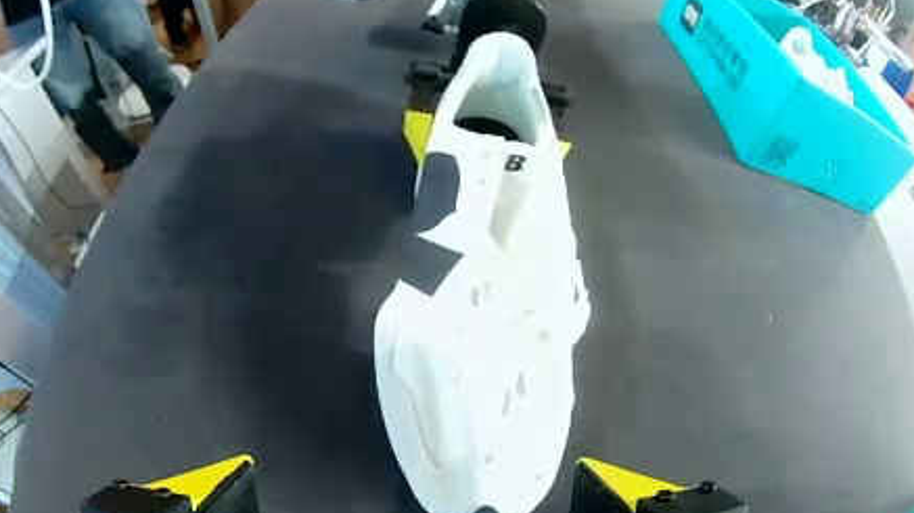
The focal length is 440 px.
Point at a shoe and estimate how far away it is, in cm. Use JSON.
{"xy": [484, 315], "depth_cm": 20.1}
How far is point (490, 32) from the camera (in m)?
0.296
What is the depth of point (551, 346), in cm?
20.2
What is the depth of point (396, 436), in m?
0.218
